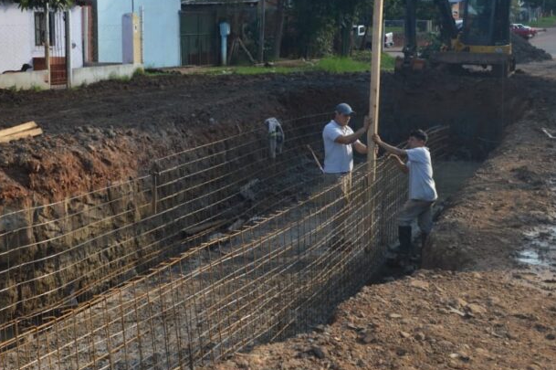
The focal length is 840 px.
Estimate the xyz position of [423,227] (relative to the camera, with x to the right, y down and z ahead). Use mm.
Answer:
(1662, 486, 9920)

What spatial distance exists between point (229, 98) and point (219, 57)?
14649 millimetres

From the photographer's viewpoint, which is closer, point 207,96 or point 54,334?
point 54,334

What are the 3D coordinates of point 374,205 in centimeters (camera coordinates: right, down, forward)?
(104, 21, 922)

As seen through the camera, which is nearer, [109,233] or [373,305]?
[373,305]

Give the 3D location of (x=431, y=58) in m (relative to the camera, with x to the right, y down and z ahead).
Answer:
(3.72, -3.11, 20.70)

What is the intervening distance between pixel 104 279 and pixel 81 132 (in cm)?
207

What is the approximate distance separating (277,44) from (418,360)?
2494cm

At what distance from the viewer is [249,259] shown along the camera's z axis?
9.27m

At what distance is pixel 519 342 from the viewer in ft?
18.3

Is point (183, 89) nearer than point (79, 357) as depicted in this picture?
No

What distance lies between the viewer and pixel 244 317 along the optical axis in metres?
6.78

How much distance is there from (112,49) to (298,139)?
9696mm

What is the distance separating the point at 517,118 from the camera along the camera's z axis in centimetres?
1822

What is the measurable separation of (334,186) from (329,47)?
25.3 m

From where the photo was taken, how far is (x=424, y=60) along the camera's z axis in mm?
20501

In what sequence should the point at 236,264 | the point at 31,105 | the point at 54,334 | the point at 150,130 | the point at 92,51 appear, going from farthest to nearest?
the point at 92,51, the point at 31,105, the point at 150,130, the point at 236,264, the point at 54,334

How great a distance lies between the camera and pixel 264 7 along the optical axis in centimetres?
2819

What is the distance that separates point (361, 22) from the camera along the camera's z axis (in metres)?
37.7

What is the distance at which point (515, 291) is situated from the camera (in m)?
6.66

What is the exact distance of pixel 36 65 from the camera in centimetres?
1967

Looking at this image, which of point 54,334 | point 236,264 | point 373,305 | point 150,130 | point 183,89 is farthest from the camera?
point 183,89

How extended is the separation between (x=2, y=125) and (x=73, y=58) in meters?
10.5
